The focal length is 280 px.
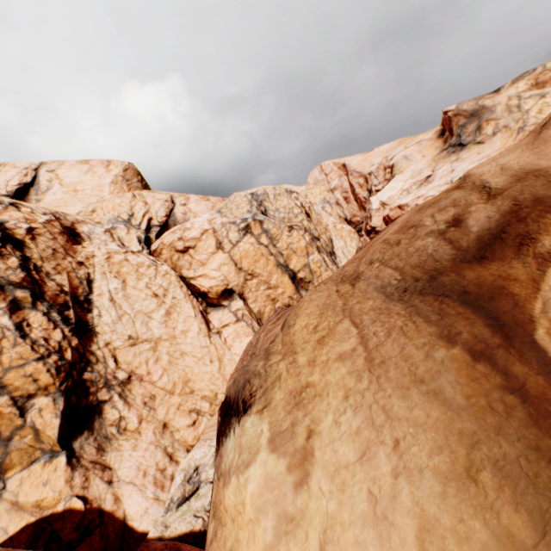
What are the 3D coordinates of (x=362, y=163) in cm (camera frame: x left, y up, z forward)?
(-1325, 1720, 4219)

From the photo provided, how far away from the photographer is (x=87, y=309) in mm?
21172

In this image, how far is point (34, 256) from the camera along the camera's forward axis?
62.5 feet

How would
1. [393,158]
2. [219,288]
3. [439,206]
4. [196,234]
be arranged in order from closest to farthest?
[439,206]
[219,288]
[196,234]
[393,158]

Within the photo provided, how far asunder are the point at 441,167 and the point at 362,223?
590 inches

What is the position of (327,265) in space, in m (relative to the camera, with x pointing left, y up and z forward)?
(-6.52, 1.24, 34.50)

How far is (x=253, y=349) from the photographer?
911 centimetres

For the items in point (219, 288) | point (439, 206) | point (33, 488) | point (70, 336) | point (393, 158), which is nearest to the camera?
point (439, 206)

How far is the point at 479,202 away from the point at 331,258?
33.5m

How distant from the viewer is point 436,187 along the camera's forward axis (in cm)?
2353

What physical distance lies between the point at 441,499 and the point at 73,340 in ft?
74.0

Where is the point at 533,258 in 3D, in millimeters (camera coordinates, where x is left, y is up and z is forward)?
(-2899, 189, 3098)

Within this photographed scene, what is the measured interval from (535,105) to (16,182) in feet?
247

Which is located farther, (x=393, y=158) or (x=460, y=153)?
(x=393, y=158)

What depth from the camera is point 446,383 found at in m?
2.15

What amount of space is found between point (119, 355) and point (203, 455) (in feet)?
32.2

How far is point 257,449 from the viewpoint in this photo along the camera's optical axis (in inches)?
90.5

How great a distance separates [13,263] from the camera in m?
17.4

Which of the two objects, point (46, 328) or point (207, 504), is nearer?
point (207, 504)

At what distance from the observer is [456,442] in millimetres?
1793

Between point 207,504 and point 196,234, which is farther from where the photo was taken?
point 196,234

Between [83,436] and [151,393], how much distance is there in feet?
15.1

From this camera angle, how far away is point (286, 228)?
107ft
